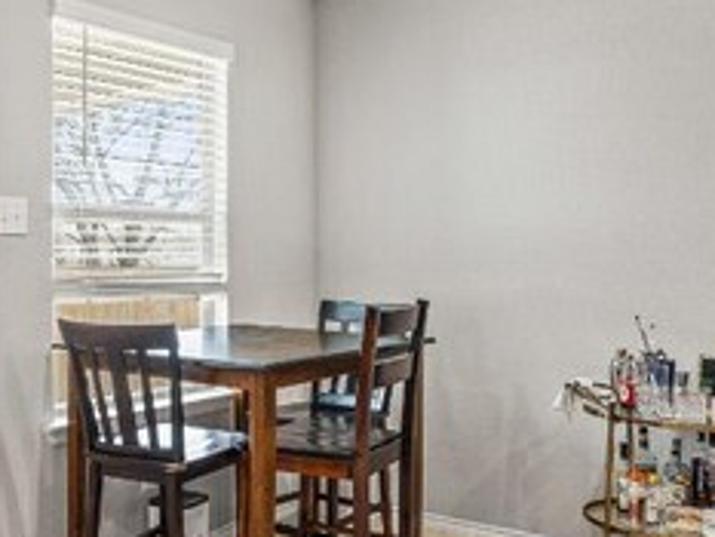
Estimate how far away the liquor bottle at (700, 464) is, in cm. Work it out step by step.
Edges: (696, 432), (703, 506)
Actual span ≈ 26.3 cm
Apparent span = √((703 - 696)² + (506 - 432)²) = 74 px
Focal length ≈ 910 px
Distance from the camera = focal length × actual span / apparent span = 910 × 26.3 / 74 = 323.4 cm
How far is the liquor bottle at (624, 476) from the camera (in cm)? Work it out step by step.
Edges: (624, 440), (626, 513)
Actual span ≈ 26.9 cm
Apparent span = √((626 - 624)² + (513 - 440)²) = 73 px
Distance from the camera = focal length × actual span / apparent span = 910 × 26.9 / 73 = 335.3 cm
